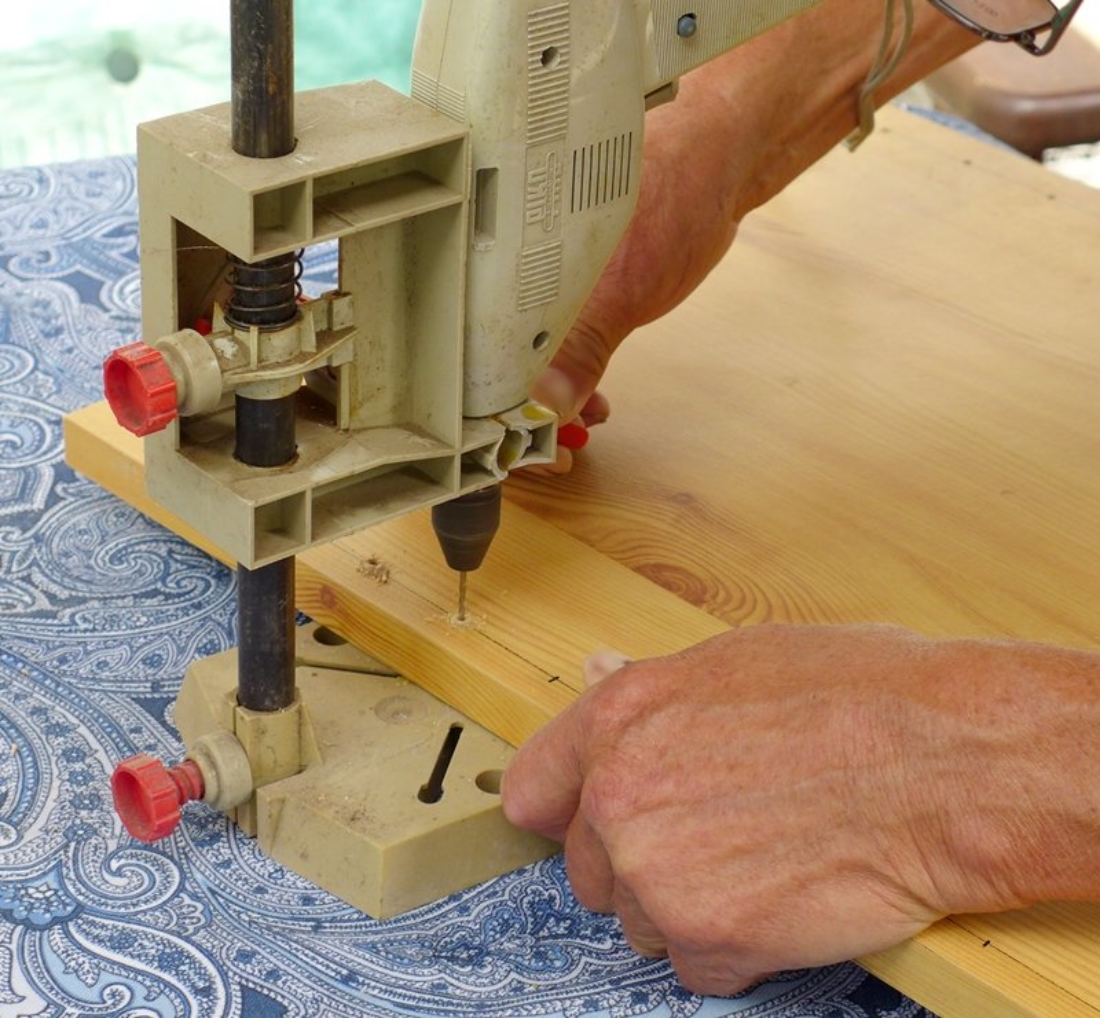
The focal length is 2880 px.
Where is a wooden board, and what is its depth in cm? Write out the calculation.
Location: (417, 596)
Edges: (70, 464), (719, 629)
Apparent size = √((719 - 70)² + (629 - 464)²) = 670 px
True size ≈ 28.3 cm
Depth = focal length · true size / apparent size = 2880 · 28.3 / 670 = 121.6 cm
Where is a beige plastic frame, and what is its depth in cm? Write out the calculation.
Location: (389, 321)
Edges: (299, 98), (352, 531)
Apparent size = √((352 - 299)² + (531 - 98)²) = 436 px
True size ≈ 15.5 cm
Depth = focal length · true size / apparent size = 2880 · 15.5 / 436 = 102.4 cm
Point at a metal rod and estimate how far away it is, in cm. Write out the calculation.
Location: (266, 636)
Edges: (264, 710), (267, 566)
Apparent size = √((267 - 264)² + (710 - 566)²) = 144 px
True size ≈ 5.4 cm
Depth = focal length · true size / apparent size = 2880 · 5.4 / 144 = 108.0 cm
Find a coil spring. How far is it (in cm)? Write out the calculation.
Location: (264, 290)
Edges: (228, 321), (300, 259)
Apparent size = √((300 - 228)² + (321 - 259)²) = 95 px
True size ≈ 3.2 cm
Depth = focal length · true size / apparent size = 2880 · 3.2 / 95 = 97.0 cm
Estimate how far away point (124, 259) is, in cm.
151.3
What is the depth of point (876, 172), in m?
1.629
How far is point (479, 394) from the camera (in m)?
1.062
